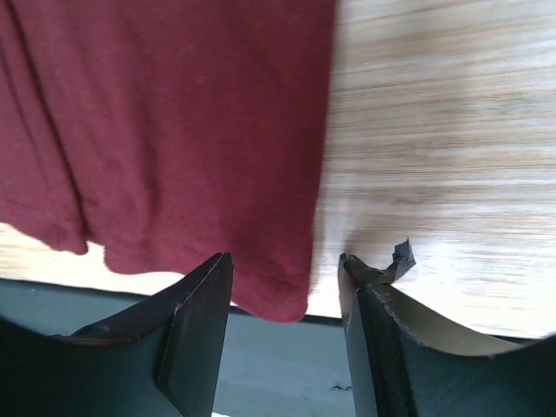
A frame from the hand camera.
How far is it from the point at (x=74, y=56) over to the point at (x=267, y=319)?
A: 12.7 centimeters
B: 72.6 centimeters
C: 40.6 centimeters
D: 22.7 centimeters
A
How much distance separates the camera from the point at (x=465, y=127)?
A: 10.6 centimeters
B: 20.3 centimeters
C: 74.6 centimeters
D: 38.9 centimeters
A
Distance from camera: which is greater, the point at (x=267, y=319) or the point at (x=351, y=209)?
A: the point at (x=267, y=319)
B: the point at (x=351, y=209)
A
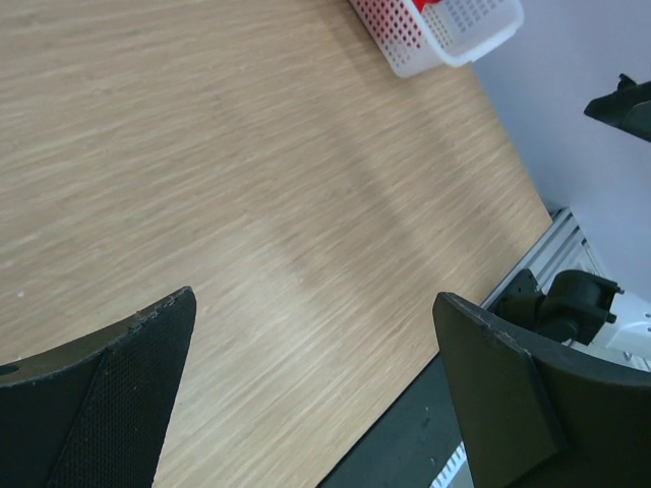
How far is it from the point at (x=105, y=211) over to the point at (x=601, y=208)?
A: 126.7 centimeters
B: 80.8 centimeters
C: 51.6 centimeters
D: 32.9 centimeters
B
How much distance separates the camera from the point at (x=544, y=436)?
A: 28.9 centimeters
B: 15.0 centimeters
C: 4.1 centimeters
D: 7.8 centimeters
D
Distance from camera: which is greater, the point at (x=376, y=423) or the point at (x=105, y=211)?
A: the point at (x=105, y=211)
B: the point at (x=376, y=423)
B
